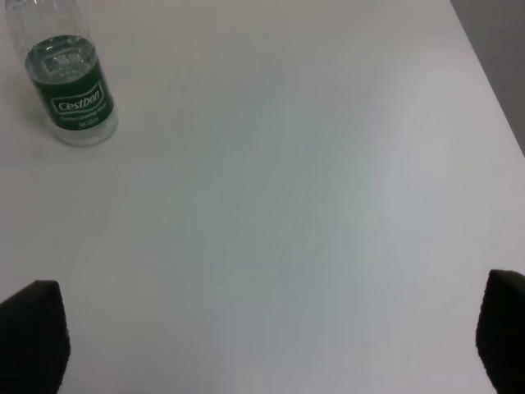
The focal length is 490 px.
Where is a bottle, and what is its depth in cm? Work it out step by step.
Pixel: (47, 29)
Endpoints: (31, 79), (97, 55)
Size in pixels = √((97 - 31)² + (79 - 55)²) = 70 px
Real size ≈ 4.9 cm
Distance from the camera = focal length · real size / size in pixels = 490 · 4.9 / 70 = 34.3 cm
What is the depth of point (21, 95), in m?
0.461
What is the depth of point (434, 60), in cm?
51.3
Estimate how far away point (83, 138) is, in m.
0.404
